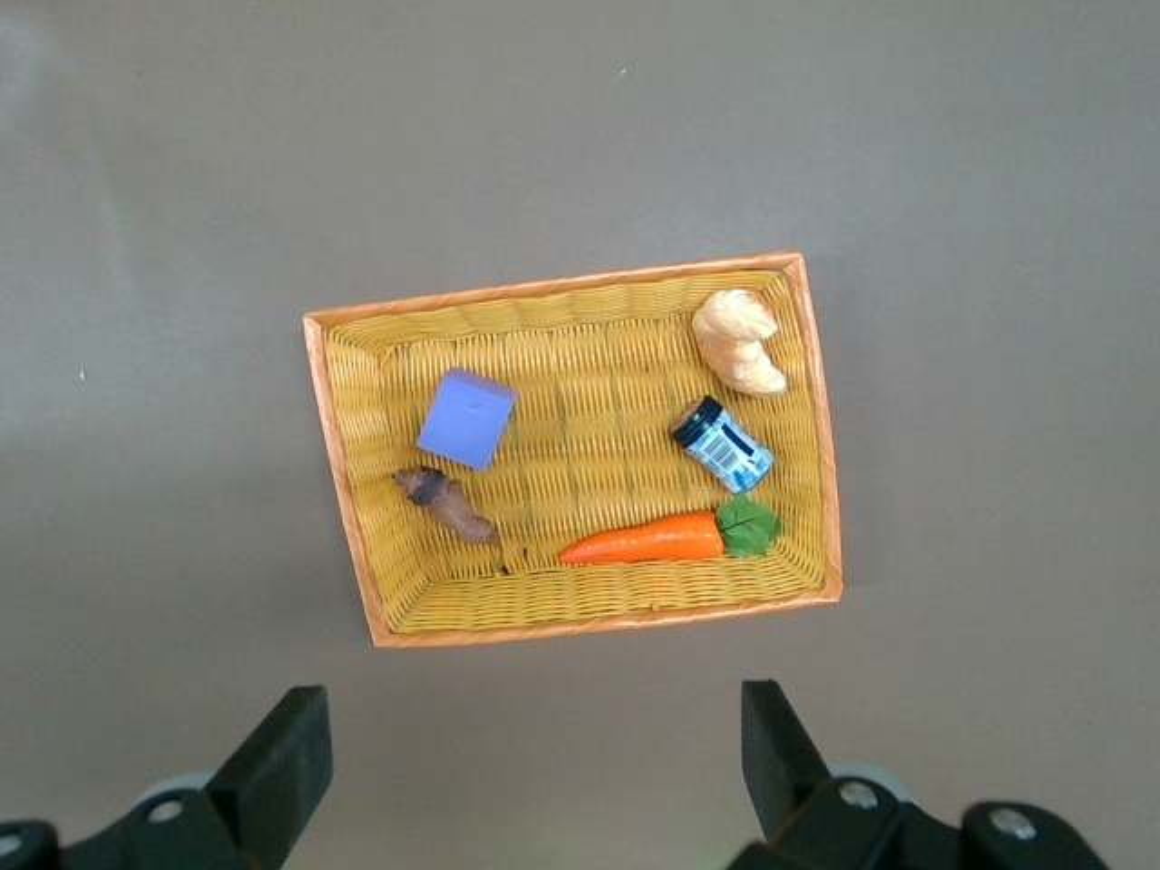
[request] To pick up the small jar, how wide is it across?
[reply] ~4 cm
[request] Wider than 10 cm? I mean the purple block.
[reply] no
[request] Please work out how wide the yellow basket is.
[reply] ~39 cm
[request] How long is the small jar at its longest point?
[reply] ~8 cm
